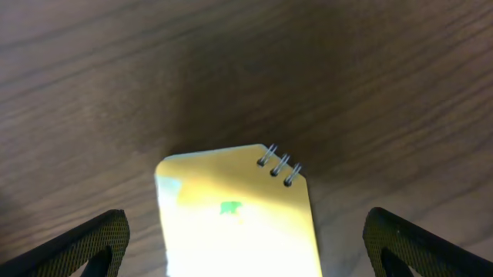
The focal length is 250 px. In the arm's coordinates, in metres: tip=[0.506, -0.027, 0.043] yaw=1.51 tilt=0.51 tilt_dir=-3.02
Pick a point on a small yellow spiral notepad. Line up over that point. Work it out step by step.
Small yellow spiral notepad: at (236, 222)
Going straight down, the gripper lands at: (251, 208)
Gap right in the picture: about -0.008 m
Gap up in the picture: about -0.007 m
Picture right, in the arm's axes = (cos(yaw), sin(yaw)) = (cos(1.51), sin(1.51)) = (0.061, 0.998)
Picture up, in the arm's axes = (-sin(yaw), cos(yaw)) = (-0.998, 0.061)
Move = gap right * picture right + gap up * picture up = -0.008 * (0.061, 0.998) + (-0.007) * (-0.998, 0.061) = (0.006, -0.008) m
Target = tip + move = (0.506, -0.027) + (0.006, -0.008) = (0.512, -0.035) m
Length of the move = sqrt(0.006^2 + (-0.008)^2) = 0.010 m
Lined up to begin with (within 0.02 m)? 0.010 < 0.02, so yes
